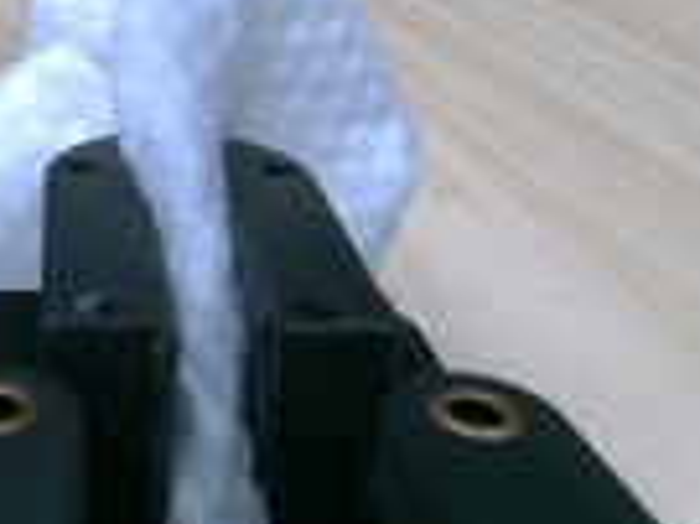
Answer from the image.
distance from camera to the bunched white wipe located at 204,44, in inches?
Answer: Around 3.9 in
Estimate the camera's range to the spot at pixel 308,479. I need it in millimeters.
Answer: Around 80 mm
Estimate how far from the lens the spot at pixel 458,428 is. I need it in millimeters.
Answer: Around 71 mm
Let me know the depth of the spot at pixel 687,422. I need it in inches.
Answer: Around 7.5 in
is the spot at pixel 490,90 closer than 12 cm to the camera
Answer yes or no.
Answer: No
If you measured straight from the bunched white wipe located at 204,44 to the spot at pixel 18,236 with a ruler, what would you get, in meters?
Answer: Around 0.024 m
